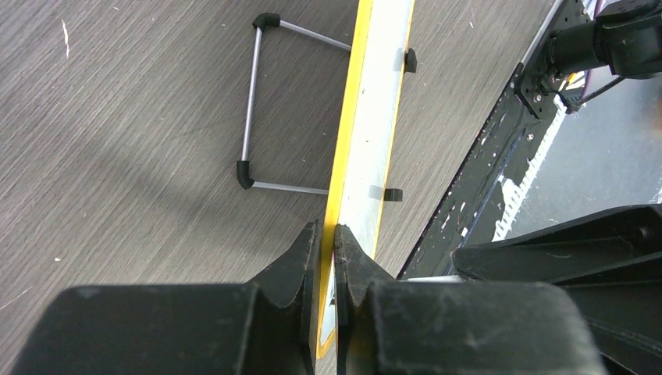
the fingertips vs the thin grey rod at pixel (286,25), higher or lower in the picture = lower
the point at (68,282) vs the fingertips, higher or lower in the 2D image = lower
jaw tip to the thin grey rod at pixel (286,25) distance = 23.8 centimetres
